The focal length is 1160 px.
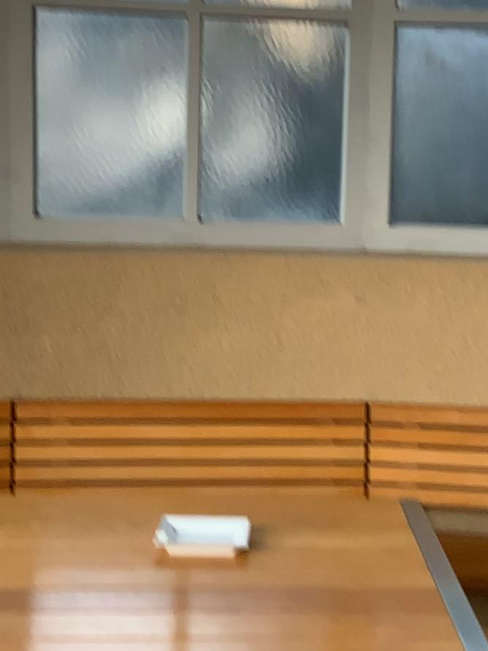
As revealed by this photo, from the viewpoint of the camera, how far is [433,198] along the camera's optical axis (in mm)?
3734

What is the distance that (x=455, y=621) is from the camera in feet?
7.12

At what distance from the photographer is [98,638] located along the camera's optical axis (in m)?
2.06

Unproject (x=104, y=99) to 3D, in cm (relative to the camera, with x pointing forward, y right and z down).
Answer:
(369, -44, -72)

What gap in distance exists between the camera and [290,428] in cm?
363

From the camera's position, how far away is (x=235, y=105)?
3.71 meters

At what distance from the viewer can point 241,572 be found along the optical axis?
2.38 m

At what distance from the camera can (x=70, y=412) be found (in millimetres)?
3620

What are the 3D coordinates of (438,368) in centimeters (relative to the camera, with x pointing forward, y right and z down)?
(364, 61, 14)

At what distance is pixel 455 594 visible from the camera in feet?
7.45

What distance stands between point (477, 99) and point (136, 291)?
1.25 metres

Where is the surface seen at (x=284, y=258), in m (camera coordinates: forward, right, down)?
(3.65, 0.13, -0.21)

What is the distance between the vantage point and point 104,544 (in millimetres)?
2534
